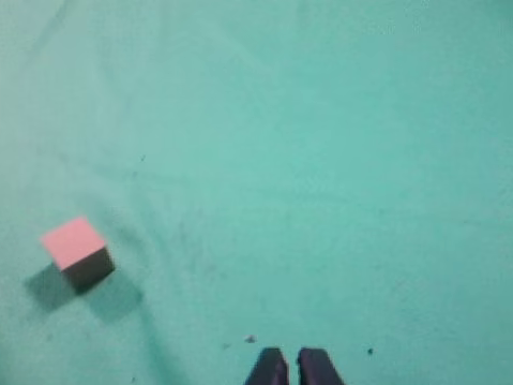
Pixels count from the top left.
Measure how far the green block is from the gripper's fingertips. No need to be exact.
not visible
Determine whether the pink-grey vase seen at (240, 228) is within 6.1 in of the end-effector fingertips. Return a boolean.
not visible
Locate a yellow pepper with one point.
no yellow pepper in view
